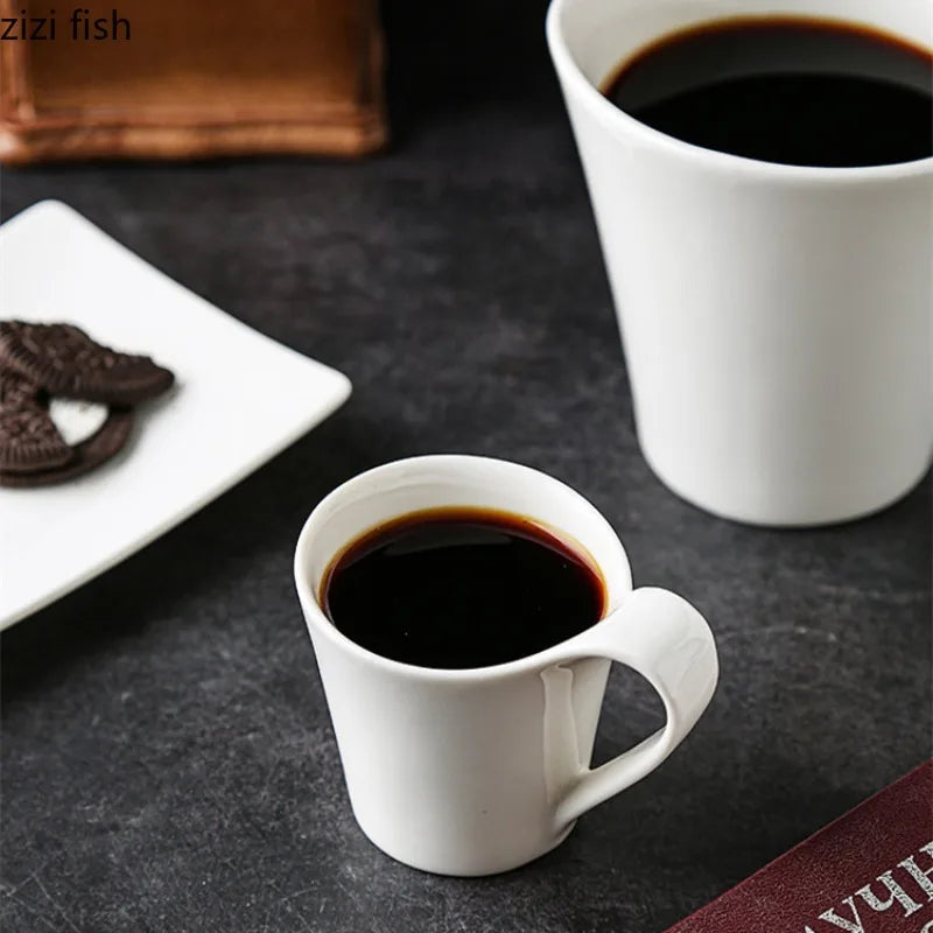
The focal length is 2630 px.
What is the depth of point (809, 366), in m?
0.589
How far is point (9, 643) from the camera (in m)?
0.604
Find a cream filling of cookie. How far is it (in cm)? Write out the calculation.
Pixel: (77, 419)
Opposite edges: (49, 415), (104, 421)
Size in the image = sqrt((104 - 49)^2 + (421 - 415)^2) = 55 px
Real size: about 1.3 cm
Depth = focal length * real size / size in the image = 2630 * 1.3 / 55 = 62.2 cm
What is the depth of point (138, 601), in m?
0.615
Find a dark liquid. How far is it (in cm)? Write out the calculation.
Pixel: (462, 588)
Opposite edges: (322, 590), (602, 588)
Size in the image = sqrt((602 - 322)^2 + (590 - 588)^2) = 280 px
Real size: about 5.7 cm
Depth = focal length * real size / size in the image = 2630 * 5.7 / 280 = 53.5 cm
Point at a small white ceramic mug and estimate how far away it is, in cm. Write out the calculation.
Pixel: (495, 717)
Opposite edges: (439, 458), (533, 857)
Size in the image = sqrt((533 - 439)^2 + (857 - 458)^2) = 410 px
Real size: about 8.1 cm
Depth = focal length * real size / size in the image = 2630 * 8.1 / 410 = 52.0 cm
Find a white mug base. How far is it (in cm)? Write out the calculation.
Pixel: (461, 863)
Opposite edges: (379, 849), (568, 835)
Size in the image = sqrt((568 - 379)^2 + (849 - 835)^2) = 190 px
Real size: about 4.0 cm
Depth = focal length * real size / size in the image = 2630 * 4.0 / 190 = 55.4 cm
